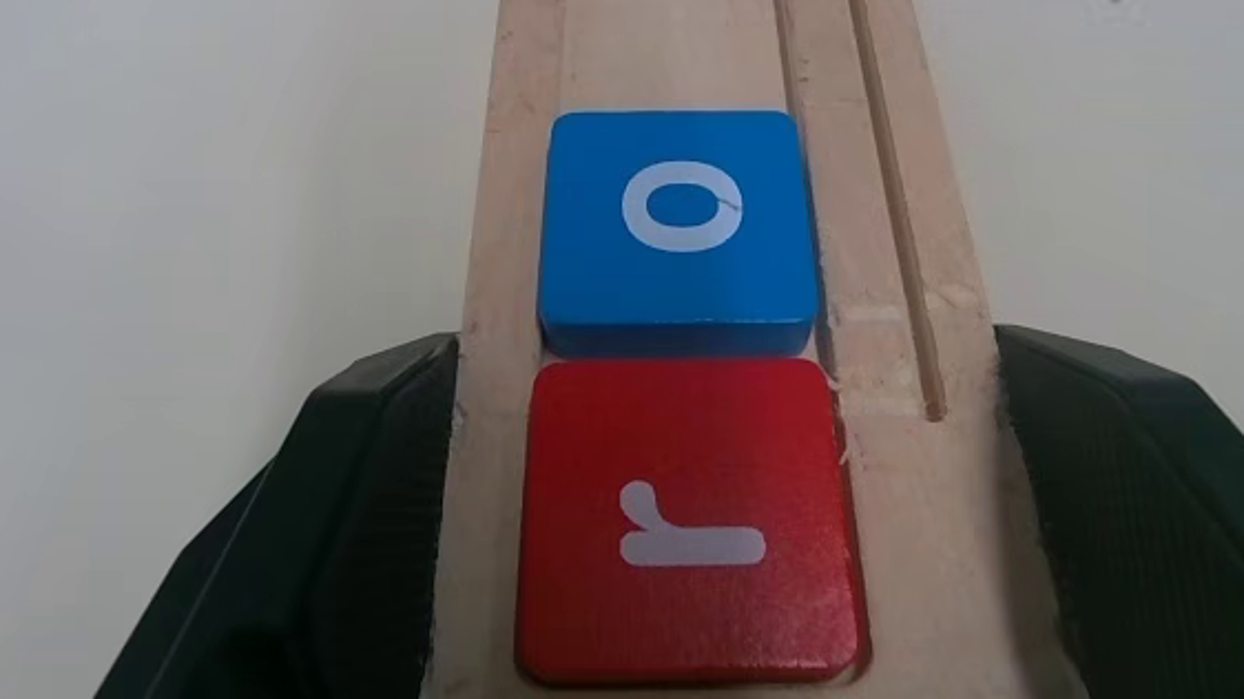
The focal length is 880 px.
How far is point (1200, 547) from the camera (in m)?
0.06
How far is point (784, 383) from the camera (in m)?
0.09
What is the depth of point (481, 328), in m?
0.10
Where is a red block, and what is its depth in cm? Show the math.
Pixel: (687, 523)
Edges: (523, 524), (849, 519)
Apparent size = √((849 − 523)² + (524 − 519)²) = 326 px
Real size ≈ 3.2 cm
Depth = focal length × real size ÷ apparent size = 880 × 3.2 ÷ 326 = 8.6 cm
